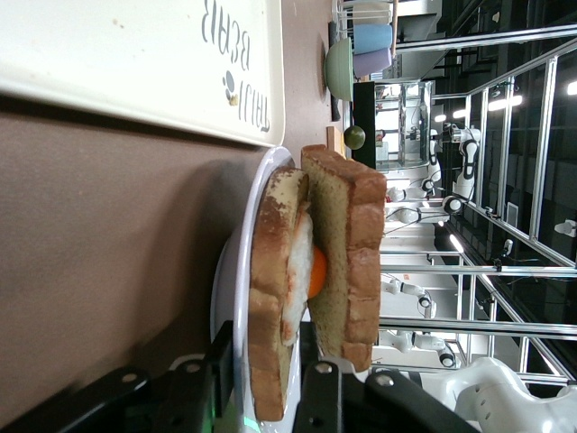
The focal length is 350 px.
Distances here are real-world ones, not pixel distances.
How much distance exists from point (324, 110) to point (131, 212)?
680 mm

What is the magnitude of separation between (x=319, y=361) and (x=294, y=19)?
45.3cm

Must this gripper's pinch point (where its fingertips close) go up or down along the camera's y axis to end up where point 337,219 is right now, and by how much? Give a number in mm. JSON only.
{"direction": "up", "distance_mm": 63}

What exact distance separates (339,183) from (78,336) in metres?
0.130

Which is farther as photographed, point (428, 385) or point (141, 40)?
point (428, 385)

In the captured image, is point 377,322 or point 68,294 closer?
point 68,294

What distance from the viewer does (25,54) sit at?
91 mm

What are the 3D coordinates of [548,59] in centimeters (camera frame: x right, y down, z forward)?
(149.1, -93.5, 201.0)

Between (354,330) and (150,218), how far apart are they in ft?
0.389

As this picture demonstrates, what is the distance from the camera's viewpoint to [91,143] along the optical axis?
0.116 metres

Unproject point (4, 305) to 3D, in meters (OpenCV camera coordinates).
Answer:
(-0.072, 0.021, 0.088)

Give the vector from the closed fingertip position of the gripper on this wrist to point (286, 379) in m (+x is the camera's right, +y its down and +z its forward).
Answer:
(0.008, 0.019, 0.013)

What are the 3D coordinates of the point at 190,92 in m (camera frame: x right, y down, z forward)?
(-0.052, -0.066, 0.179)

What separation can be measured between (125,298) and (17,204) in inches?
2.12

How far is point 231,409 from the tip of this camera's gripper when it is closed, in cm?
2.9

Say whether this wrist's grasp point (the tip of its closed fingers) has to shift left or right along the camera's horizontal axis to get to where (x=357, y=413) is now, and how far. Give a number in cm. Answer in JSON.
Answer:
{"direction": "right", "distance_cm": 3.1}

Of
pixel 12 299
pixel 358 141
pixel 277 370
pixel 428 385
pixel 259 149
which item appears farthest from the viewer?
pixel 358 141

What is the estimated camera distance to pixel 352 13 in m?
1.028

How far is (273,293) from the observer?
15.7 centimetres

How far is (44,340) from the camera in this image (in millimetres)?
98

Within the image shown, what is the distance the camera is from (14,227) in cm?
9.0

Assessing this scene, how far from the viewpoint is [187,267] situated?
0.585 feet

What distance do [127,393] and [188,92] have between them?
13.8 centimetres

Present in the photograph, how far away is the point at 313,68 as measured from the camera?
605 millimetres

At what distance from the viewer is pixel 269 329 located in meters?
0.155

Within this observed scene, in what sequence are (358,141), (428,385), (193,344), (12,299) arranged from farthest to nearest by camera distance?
(358,141) > (428,385) > (193,344) > (12,299)

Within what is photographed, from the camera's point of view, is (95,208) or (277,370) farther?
(277,370)
